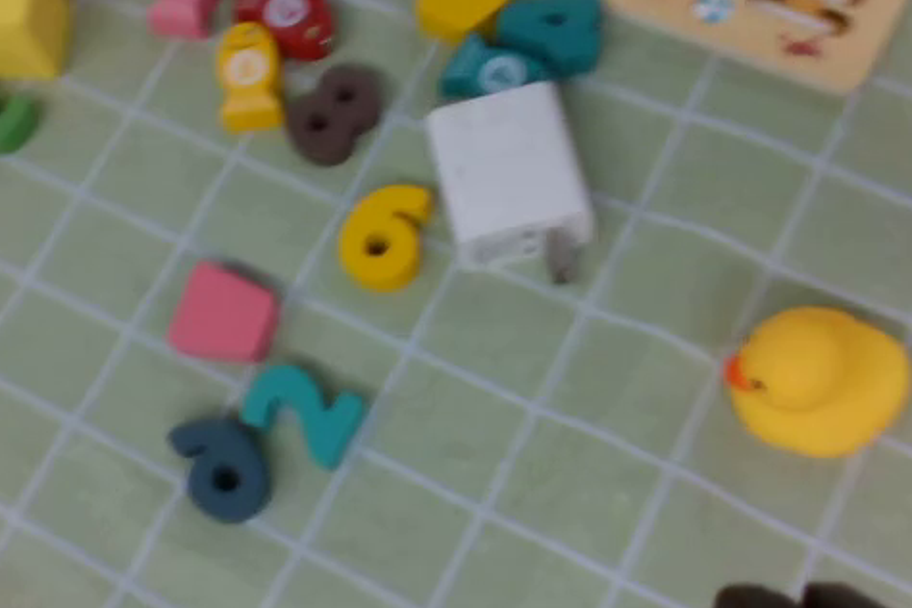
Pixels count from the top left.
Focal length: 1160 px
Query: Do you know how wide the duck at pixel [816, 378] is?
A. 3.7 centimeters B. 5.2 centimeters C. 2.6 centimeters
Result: B
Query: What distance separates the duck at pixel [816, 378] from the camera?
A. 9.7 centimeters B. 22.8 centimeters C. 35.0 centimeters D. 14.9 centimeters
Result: C
